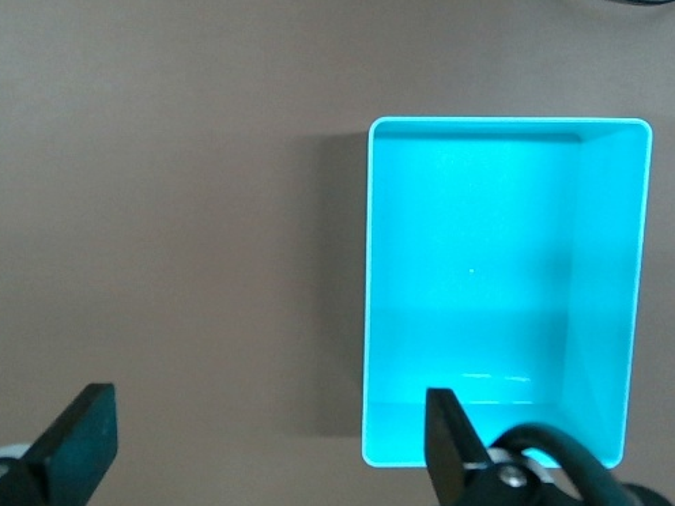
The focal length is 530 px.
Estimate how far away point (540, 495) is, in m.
0.100
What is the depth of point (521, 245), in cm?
55.7
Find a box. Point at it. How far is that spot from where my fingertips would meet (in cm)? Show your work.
Where the fingertips would meet: at (274, 397), depth ≈ 16.4 cm
Box: at (613, 286), depth ≈ 50.4 cm
Ahead = object depth − fingertip depth = 50.4 − 16.4 = 34.0 cm
Right of the fingertips ≈ 30.4 cm
Down from the fingertips ≈ 1.8 cm
Total distance = √(ahead² + right² + down²) = √(34.0² + 30.4² + 1.8²) = 45.6 cm
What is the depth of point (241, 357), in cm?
57.7
